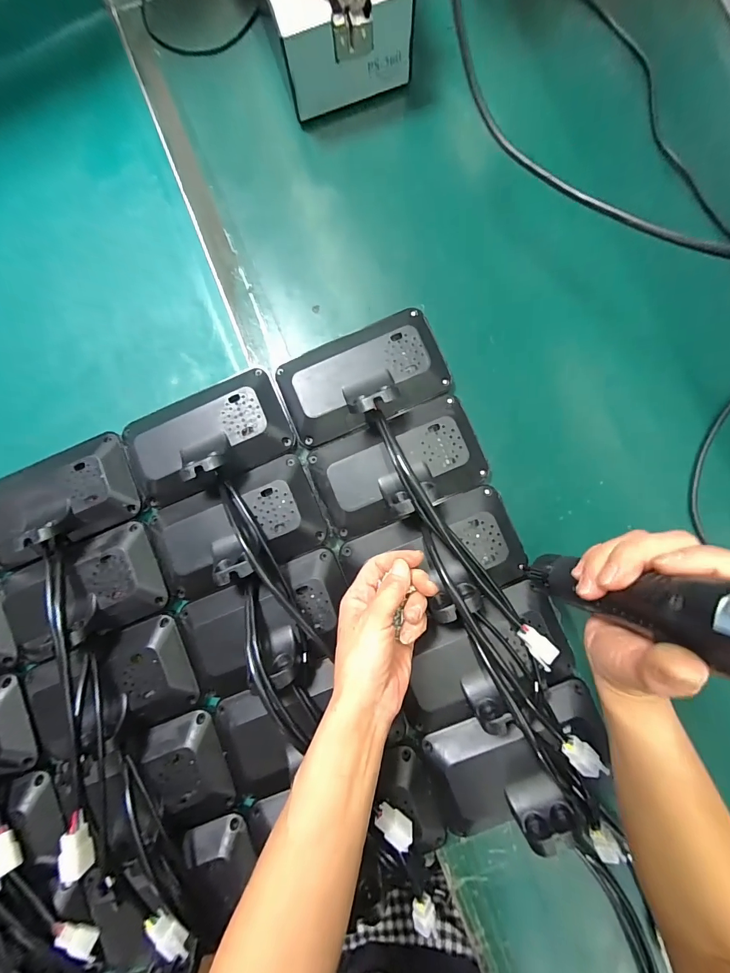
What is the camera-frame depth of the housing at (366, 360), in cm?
36.7
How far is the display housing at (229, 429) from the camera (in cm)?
36.6
